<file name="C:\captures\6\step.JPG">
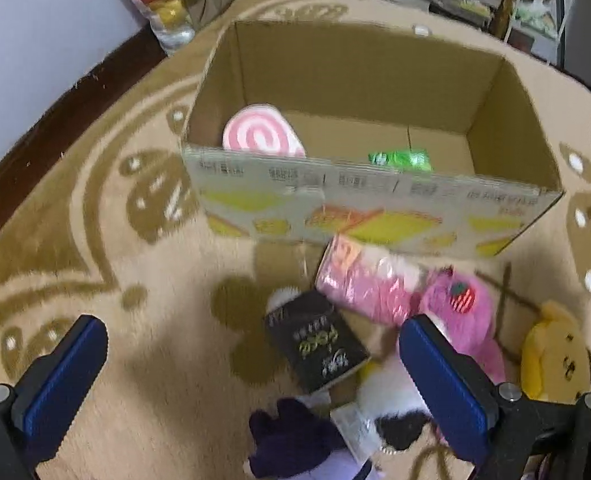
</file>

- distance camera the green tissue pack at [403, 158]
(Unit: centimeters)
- 27.5 cm
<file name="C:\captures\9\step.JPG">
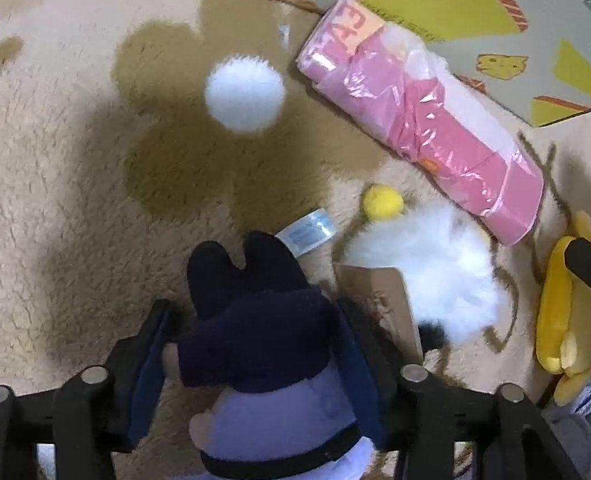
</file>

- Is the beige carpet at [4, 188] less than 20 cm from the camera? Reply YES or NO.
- YES
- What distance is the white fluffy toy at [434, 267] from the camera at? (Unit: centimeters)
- 10.8 cm
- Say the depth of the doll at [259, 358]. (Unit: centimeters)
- 9.0 cm
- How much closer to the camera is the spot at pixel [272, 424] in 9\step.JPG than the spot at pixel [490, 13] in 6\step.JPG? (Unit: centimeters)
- 78.8 cm
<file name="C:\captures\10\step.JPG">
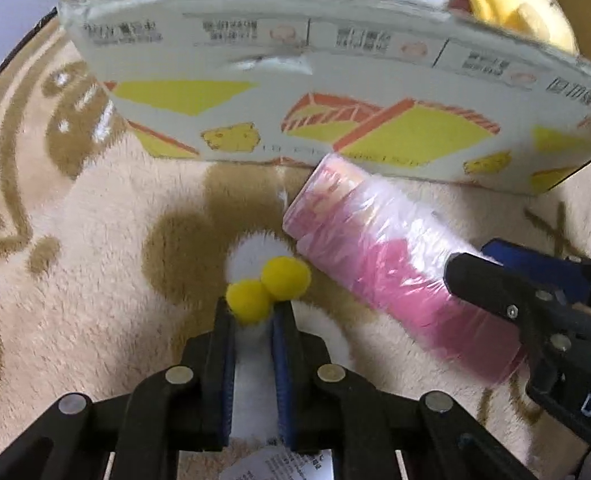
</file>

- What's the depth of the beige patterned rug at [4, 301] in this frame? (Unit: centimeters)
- 14.0 cm
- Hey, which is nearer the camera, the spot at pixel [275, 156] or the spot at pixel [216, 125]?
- the spot at pixel [216, 125]
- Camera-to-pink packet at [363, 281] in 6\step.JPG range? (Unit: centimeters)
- 23.3 cm
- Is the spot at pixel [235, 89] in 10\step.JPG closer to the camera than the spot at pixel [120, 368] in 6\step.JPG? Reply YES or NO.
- YES
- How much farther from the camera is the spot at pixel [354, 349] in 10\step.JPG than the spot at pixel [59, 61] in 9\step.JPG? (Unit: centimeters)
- 4.7 cm
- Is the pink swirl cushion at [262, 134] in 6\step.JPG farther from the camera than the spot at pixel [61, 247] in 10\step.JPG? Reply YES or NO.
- YES
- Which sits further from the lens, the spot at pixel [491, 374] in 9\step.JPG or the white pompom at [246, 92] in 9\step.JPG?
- the spot at pixel [491, 374] in 9\step.JPG
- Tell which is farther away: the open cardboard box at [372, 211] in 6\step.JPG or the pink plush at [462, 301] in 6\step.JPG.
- the open cardboard box
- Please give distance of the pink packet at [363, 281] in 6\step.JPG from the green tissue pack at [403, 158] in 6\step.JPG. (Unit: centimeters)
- 11.2 cm
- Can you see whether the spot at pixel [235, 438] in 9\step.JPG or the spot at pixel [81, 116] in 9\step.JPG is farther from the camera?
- the spot at pixel [81, 116] in 9\step.JPG
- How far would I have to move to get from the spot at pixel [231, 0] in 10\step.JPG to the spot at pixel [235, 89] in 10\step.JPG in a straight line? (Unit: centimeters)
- 4.2 cm
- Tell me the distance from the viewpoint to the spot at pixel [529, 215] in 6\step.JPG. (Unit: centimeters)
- 20.2 cm
